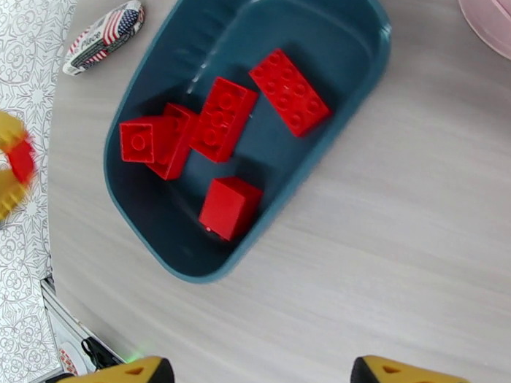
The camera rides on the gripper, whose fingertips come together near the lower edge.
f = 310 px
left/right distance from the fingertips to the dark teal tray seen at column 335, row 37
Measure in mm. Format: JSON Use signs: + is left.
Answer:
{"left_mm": -49}
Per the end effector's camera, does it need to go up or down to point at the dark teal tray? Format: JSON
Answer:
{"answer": "up"}
